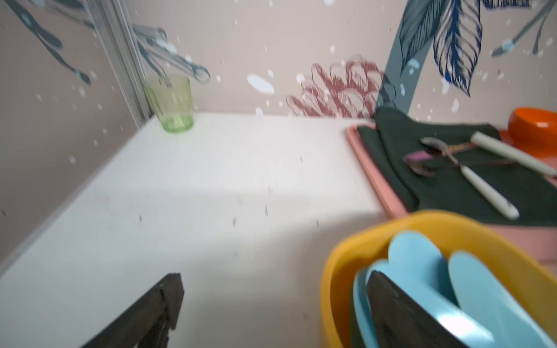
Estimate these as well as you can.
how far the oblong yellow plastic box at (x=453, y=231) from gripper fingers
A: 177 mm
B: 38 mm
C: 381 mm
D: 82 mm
A
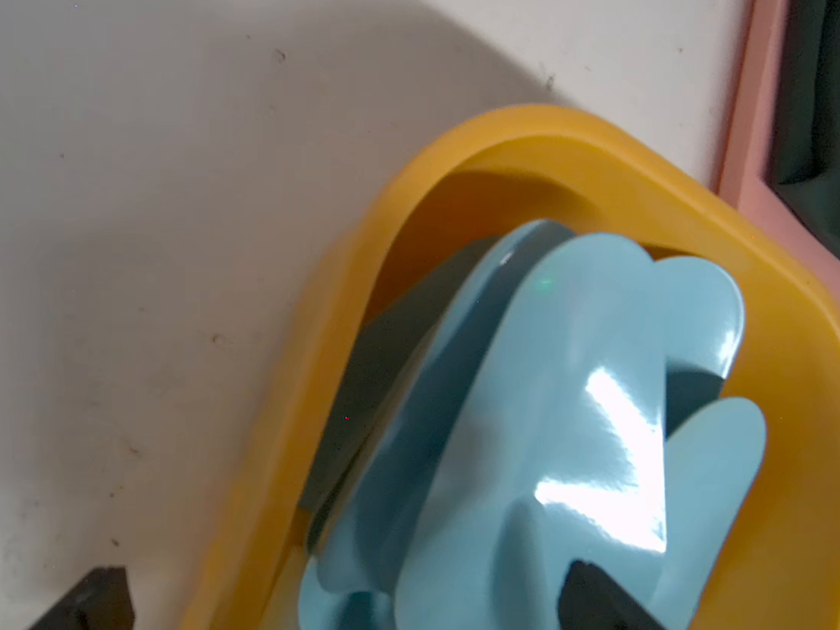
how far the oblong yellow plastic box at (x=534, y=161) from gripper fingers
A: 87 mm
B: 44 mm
A
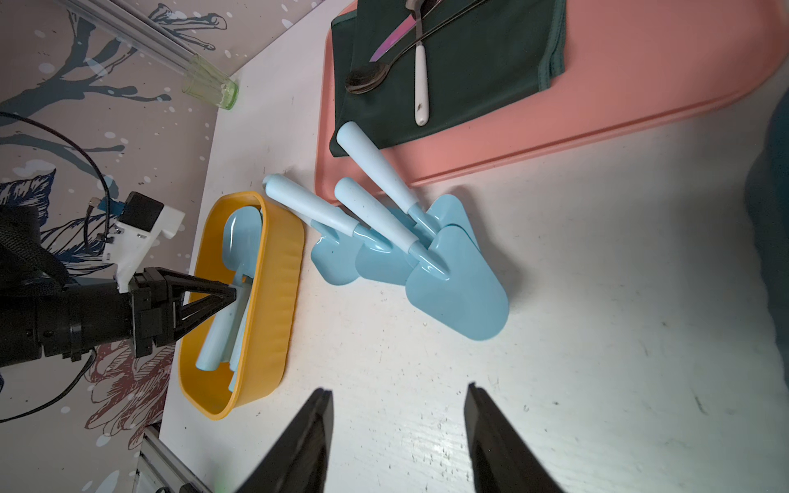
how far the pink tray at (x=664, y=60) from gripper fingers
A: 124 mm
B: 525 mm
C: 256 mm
C
